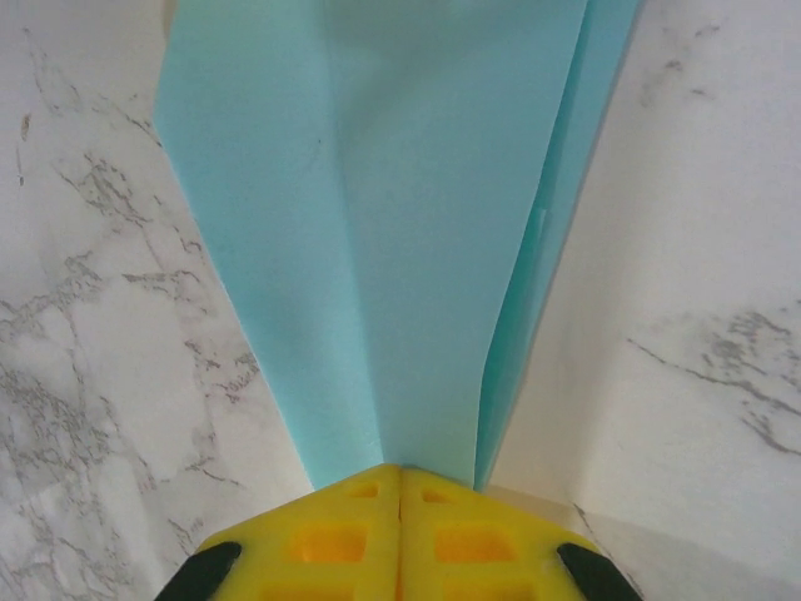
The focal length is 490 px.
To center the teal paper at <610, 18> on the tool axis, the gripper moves 0.030 m right and 0.080 m up.
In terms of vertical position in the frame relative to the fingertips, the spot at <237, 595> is further down.
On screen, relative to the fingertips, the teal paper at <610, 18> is higher.
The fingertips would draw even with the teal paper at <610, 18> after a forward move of 0.013 m.
